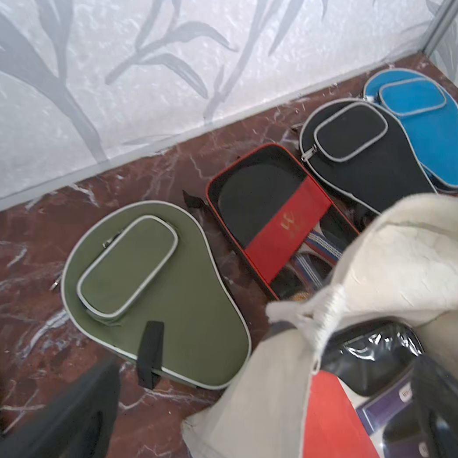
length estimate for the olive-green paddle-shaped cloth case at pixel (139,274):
25.2 cm.
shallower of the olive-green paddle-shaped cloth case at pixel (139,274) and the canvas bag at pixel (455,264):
The canvas bag.
